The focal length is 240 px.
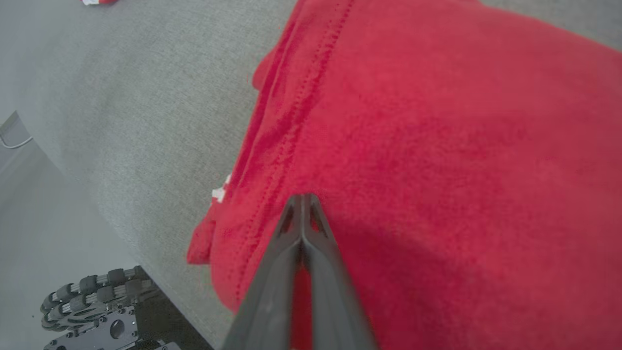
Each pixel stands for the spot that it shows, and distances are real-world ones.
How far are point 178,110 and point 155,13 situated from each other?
115 mm

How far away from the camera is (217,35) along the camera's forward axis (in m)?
0.195

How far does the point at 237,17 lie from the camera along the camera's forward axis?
0.194m

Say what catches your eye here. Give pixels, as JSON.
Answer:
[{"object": "red cloth", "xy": [440, 147]}]

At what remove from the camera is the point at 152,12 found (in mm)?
230

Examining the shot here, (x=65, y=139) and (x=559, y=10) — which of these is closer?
(x=559, y=10)

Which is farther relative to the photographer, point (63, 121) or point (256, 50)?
point (63, 121)

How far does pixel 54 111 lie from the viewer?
0.236 meters

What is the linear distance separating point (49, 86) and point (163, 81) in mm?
166

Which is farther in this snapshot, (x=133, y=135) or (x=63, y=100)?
(x=63, y=100)

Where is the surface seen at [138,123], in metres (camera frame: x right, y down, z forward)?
(-0.136, -0.041, 0.193)

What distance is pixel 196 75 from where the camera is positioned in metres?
0.191

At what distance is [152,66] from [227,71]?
80 millimetres

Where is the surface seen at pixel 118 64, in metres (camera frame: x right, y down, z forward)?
(-0.174, -0.100, 0.222)

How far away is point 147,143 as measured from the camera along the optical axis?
0.185 metres

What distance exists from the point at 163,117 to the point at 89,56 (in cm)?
13.9

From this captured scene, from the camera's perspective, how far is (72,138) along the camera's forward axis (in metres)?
0.217

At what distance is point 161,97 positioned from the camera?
196 millimetres
